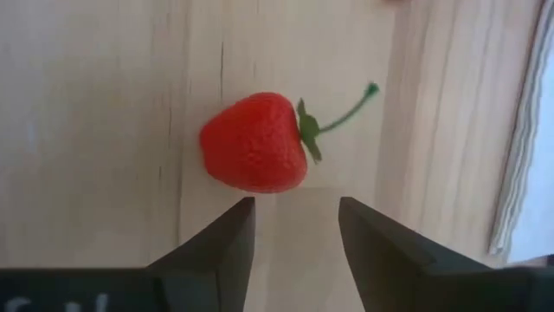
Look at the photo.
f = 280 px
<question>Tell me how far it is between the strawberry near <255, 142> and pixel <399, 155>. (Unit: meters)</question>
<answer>approx. 0.115 m</answer>
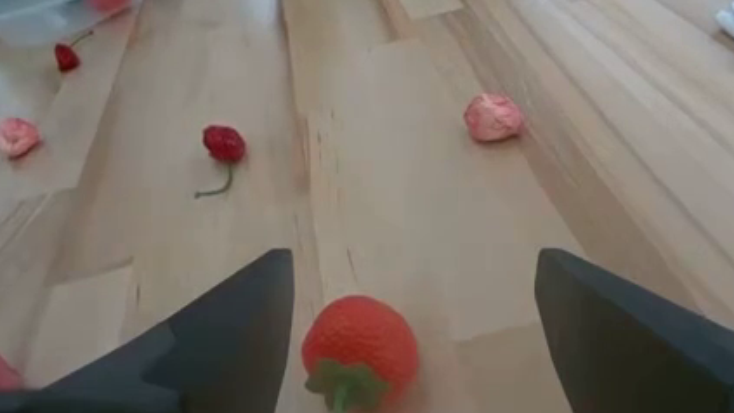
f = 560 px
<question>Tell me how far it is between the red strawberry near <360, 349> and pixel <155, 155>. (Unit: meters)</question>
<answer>approx. 0.216 m</answer>
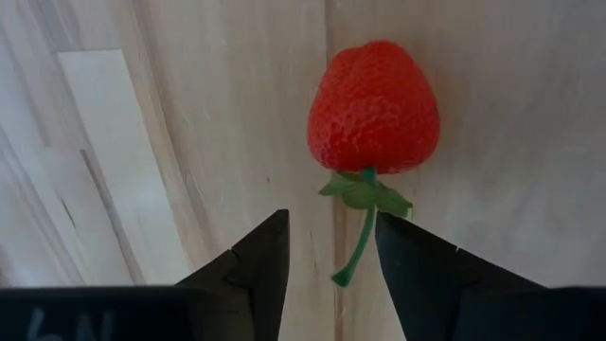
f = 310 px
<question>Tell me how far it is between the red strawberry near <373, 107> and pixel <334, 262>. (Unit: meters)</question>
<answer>approx. 0.094 m</answer>
